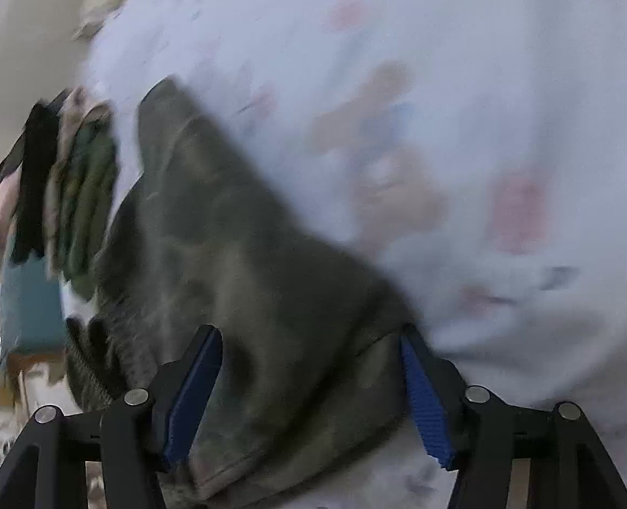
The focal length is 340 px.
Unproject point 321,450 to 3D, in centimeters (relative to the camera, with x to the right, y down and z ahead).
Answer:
(0.3, 7.5, 11.3)

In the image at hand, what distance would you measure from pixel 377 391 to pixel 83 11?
5.075 feet

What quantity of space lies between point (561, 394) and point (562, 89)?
0.090m

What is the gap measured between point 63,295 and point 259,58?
0.723 m

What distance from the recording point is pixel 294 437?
119 millimetres

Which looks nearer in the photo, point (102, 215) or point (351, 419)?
point (351, 419)

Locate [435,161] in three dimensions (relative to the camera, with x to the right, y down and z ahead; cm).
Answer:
(4.0, -3.0, 10.1)

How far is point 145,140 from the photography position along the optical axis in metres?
0.206

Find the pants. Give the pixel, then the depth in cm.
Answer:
[239, 265], 13.1 cm

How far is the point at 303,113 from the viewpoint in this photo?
142 mm

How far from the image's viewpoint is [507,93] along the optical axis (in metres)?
0.082

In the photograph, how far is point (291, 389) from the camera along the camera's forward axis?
0.112 metres

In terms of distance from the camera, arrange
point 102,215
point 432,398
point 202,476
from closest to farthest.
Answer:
point 432,398, point 202,476, point 102,215

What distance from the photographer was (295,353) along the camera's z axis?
0.366 ft

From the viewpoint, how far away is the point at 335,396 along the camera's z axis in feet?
0.368

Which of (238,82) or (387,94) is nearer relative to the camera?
(387,94)

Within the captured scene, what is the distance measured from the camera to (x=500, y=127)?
8.5cm
